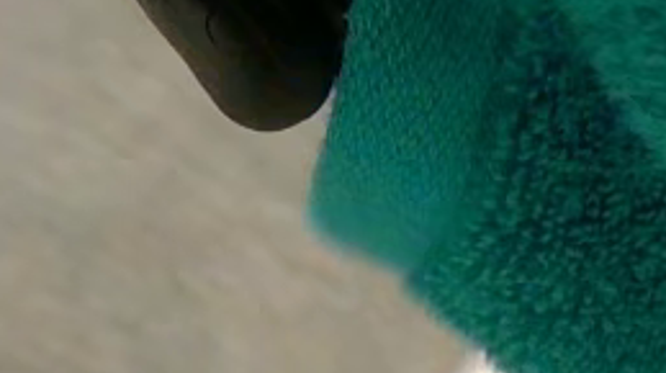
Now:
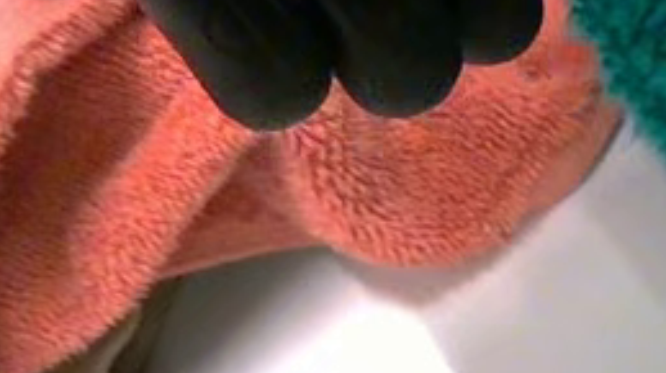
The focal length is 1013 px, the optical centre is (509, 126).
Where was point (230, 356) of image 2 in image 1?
out of view
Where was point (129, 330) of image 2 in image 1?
out of view
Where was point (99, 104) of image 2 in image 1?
out of view
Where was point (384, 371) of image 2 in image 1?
out of view
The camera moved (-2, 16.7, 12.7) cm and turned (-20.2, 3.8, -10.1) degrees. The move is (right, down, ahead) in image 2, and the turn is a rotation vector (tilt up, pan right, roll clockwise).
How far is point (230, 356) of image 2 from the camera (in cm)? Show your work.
Match in image 1: out of view, so can't triangulate
Estimated depth ~ 25.1 cm
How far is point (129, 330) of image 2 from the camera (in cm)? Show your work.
Match in image 1: out of view, so can't triangulate
Estimated depth ~ 26.2 cm
